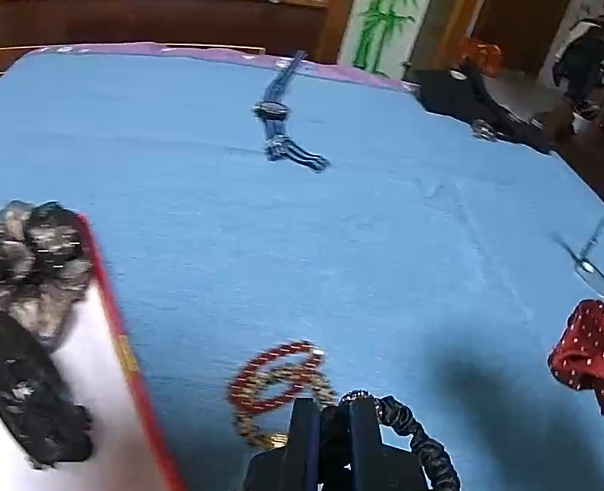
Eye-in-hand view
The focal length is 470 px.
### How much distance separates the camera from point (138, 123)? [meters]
~0.495 meters

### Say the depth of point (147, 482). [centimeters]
~21.2 centimeters

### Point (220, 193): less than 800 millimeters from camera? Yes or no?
yes

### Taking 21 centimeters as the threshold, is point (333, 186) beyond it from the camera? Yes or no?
yes

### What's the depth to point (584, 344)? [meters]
~0.180 meters

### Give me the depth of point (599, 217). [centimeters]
~59.1 centimeters

